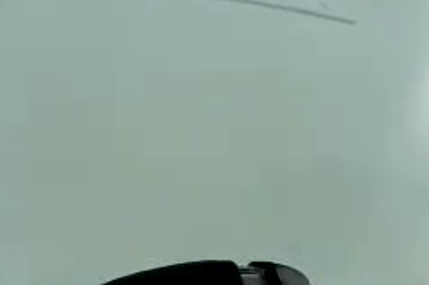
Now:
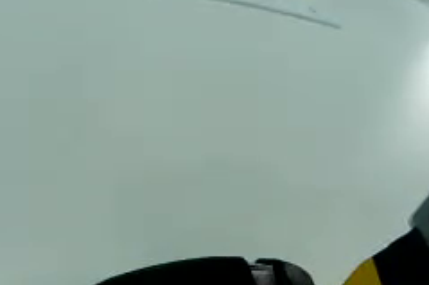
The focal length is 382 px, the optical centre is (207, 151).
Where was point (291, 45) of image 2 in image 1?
[307, 42]
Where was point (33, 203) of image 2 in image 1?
[48, 206]
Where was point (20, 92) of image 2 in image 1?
[35, 97]
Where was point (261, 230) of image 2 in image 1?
[281, 226]
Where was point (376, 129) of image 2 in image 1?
[394, 124]
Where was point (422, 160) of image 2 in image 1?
out of view
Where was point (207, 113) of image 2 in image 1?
[222, 113]
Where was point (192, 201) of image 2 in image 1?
[207, 201]
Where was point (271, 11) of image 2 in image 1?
[287, 8]
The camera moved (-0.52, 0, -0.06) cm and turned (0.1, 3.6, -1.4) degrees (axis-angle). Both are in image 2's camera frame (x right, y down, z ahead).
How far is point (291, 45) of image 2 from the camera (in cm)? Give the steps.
Same point in image 1: (307, 42)
Lens distortion: too large to triangulate
Depth by eye ≈ 40.2 cm
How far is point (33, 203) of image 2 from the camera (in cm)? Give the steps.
Same point in image 1: (48, 206)
Lens distortion: too large to triangulate
Depth by eye ≈ 17.0 cm
